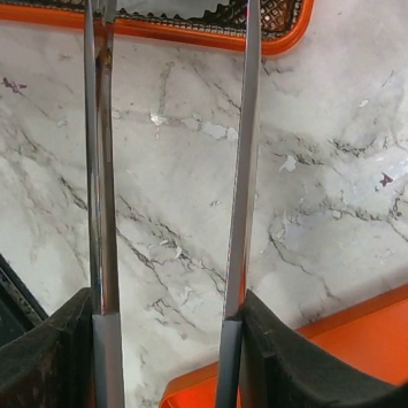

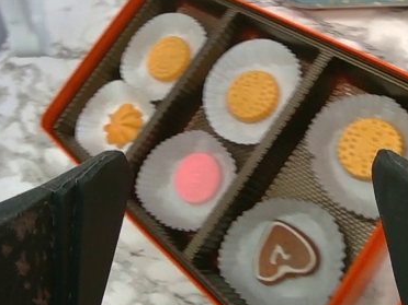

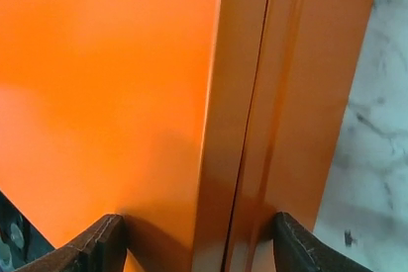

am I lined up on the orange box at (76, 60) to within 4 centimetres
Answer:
nope
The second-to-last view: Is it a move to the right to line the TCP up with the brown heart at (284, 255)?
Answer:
yep
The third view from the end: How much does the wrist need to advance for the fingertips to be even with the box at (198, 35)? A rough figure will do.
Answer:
approx. 8 centimetres
